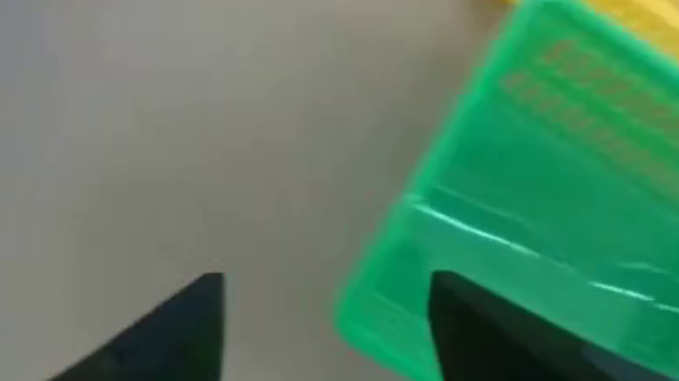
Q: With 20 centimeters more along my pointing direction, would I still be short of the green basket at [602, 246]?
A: no
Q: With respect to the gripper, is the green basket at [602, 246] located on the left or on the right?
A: Horizontally, the green basket at [602, 246] is offset from the gripper to the right.
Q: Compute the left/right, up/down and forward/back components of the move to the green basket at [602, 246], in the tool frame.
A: The fingertips will meet the green basket at [602, 246] after a gripper-frame move of 11.0 centimeters to the right, 3.2 centimeters down and 10.3 centimeters forward.
